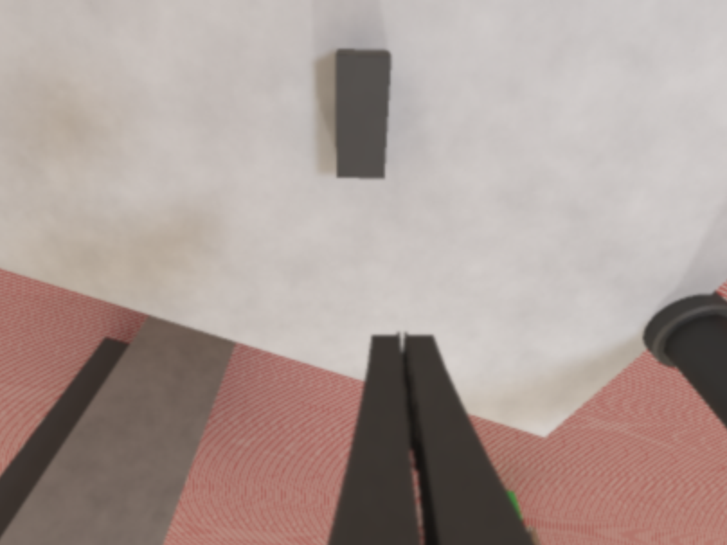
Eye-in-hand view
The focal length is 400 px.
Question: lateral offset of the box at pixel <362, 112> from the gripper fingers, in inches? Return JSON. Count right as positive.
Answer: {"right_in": -0.5}

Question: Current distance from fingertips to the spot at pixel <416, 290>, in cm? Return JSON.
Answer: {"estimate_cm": 29.5}

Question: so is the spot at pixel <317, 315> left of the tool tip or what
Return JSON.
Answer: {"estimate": true}

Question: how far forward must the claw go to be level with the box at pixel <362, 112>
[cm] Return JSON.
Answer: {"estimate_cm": 20.3}

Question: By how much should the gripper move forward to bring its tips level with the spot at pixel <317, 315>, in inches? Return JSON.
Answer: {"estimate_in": 9.3}

